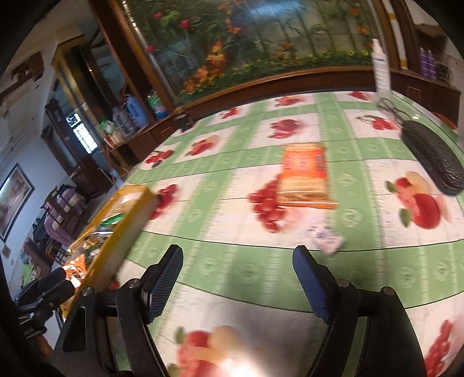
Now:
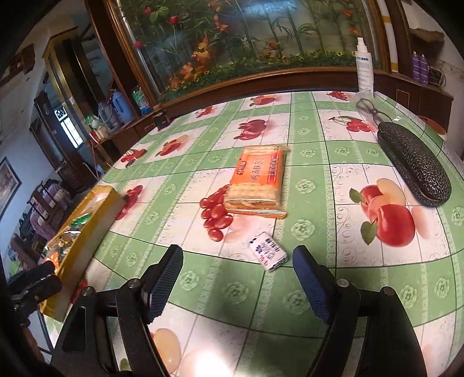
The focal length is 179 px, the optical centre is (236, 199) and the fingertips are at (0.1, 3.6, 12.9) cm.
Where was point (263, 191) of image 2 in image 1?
[314, 184]
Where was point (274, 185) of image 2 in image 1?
[324, 178]
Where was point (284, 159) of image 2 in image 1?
[323, 155]
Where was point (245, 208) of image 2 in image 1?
[299, 200]
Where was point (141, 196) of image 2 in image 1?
[177, 194]
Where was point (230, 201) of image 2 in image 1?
[285, 194]
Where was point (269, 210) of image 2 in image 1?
[322, 201]
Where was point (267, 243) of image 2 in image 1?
[326, 230]
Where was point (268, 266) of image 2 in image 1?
[331, 250]
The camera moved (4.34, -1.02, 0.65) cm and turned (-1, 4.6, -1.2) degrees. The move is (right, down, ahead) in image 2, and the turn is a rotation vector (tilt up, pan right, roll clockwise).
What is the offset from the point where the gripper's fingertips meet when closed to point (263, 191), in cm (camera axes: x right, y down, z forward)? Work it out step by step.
Same point in image 1: (314, 184)
Lens distortion: too large to triangulate
Depth ≈ 18.1 cm
Right of the camera = (x - centre x) × depth / focal length = (263 - 236) × 18.1 / 179 = 2.7 cm
Down from the camera = (y - centre y) × depth / focal length = (191 - 199) × 18.1 / 179 = -0.8 cm
Offset = (right, down, depth) - fingertips = (2.7, -0.8, 18.1) - (0.1, 3.6, 12.9) = (2.6, -4.4, 5.2) cm
Between the fingers? no
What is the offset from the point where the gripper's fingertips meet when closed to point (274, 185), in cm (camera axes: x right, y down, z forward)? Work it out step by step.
Same point in image 1: (324, 178)
Lens distortion: too large to triangulate
Depth ≈ 18.4 cm
Right of the camera = (x - centre x) × depth / focal length = (274 - 236) × 18.4 / 179 = 3.9 cm
Down from the camera = (y - centre y) × depth / focal length = (185 - 199) × 18.4 / 179 = -1.4 cm
Offset = (right, down, depth) - fingertips = (3.9, -1.4, 18.4) - (0.1, 3.6, 12.9) = (3.8, -5.0, 5.5) cm
Between the fingers? no
